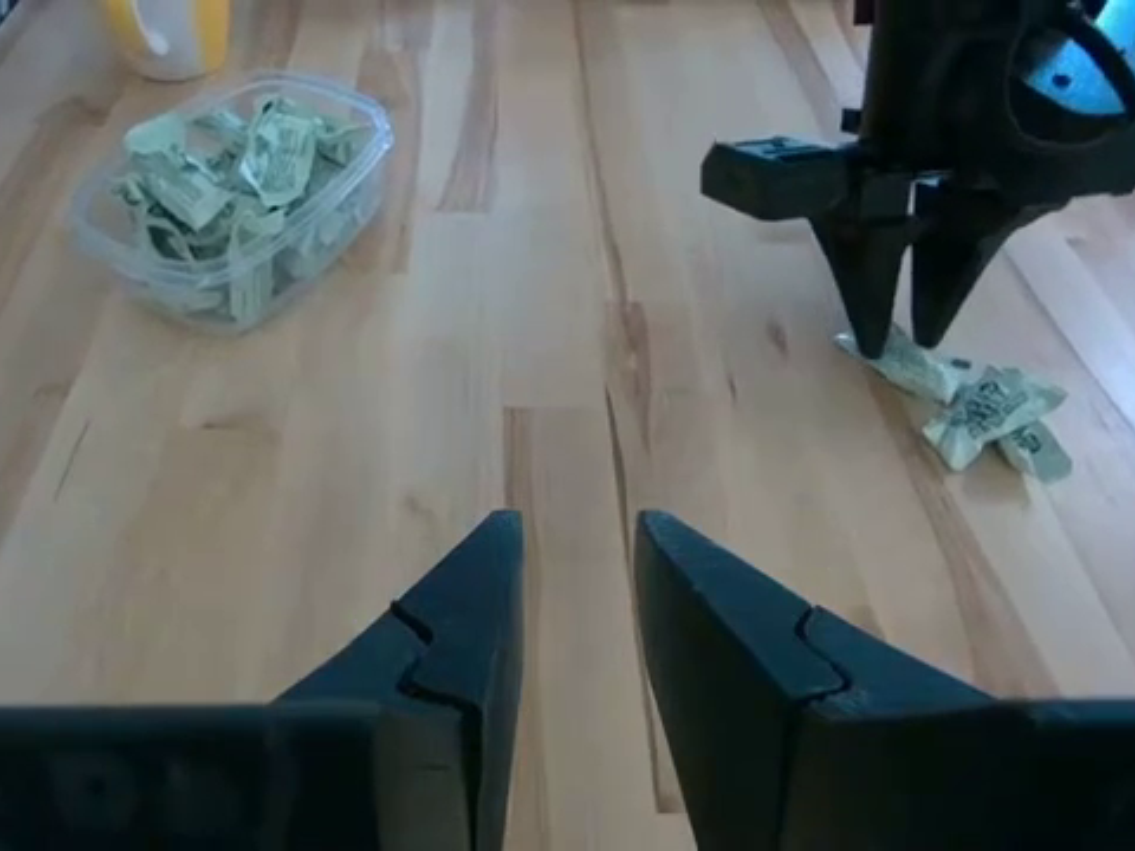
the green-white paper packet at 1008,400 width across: 25 mm.
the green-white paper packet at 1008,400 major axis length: 52 mm.
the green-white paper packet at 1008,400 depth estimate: 316 mm.
